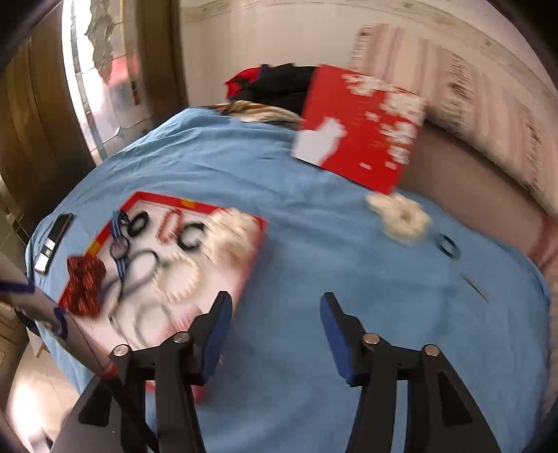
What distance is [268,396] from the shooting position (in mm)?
187

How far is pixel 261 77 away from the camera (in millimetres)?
592

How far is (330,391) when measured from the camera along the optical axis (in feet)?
0.63

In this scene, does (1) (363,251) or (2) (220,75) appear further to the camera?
(2) (220,75)

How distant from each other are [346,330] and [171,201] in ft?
1.11

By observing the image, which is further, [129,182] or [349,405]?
[129,182]

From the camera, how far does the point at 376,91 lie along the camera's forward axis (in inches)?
12.23

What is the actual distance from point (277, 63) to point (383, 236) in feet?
2.61

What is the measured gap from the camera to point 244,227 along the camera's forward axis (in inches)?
10.69

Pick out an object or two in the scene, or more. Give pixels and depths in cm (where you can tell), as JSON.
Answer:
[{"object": "white scrunchie", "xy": [401, 216], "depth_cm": 32.6}, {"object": "red tray", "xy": [251, 258], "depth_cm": 26.5}, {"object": "red card", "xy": [363, 129], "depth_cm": 36.1}, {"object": "black hair tie", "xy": [190, 238]}]

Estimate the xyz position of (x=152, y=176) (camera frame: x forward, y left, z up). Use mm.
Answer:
(406, 274, 145)

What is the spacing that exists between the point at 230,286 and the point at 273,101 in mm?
555

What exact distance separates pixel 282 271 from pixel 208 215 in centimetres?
14.9

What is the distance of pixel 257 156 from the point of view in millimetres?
454

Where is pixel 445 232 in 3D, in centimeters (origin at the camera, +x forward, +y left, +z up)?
(35.3, -36.4, 2.0)

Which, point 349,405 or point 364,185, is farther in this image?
point 364,185

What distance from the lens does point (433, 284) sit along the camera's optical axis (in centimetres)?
26.7

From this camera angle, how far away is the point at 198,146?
492 millimetres
